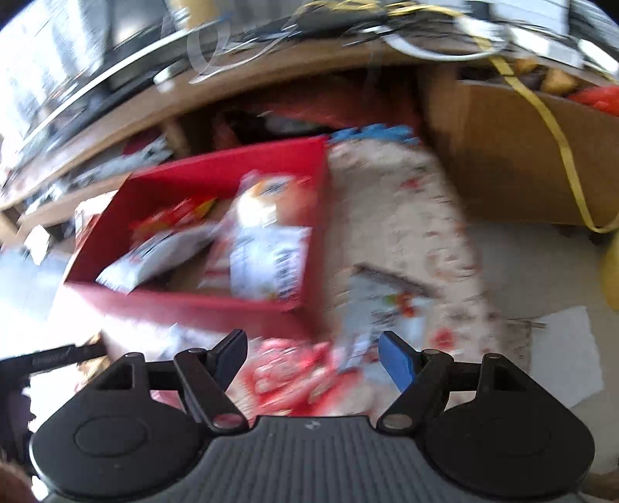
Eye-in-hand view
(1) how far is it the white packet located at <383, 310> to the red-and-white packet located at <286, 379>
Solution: 3.7 in
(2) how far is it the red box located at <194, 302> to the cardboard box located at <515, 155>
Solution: 16.6 in
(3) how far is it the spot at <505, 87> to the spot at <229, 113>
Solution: 15.8 in
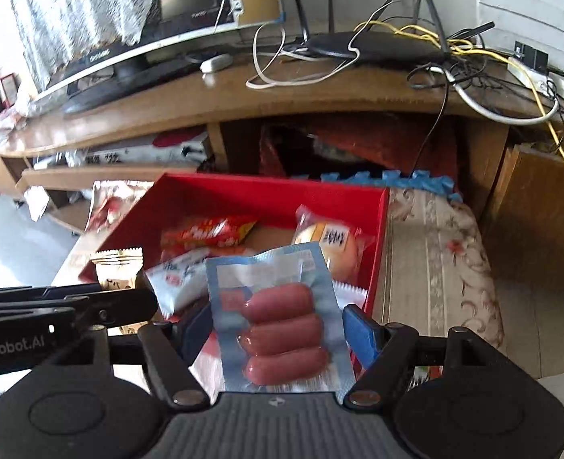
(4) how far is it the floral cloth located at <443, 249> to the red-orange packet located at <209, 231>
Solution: 10.3 in
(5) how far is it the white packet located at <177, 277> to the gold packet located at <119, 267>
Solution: 4.0 in
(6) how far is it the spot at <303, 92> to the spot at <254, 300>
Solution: 11.6 in
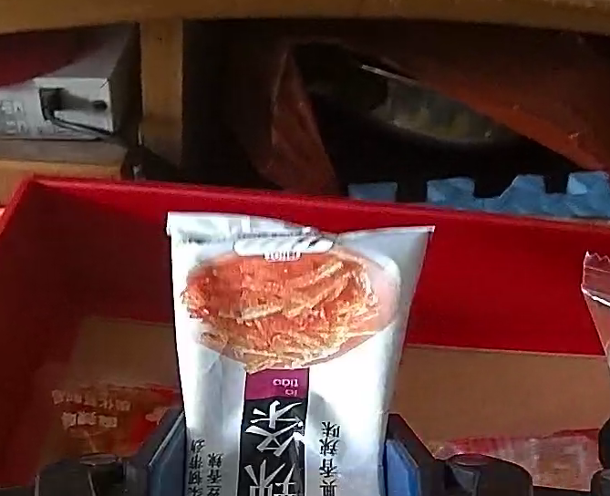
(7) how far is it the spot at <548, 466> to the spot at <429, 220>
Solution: 4.0 in
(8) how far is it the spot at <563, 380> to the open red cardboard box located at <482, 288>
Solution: 2.3 in
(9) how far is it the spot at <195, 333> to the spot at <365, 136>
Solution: 11.6 in
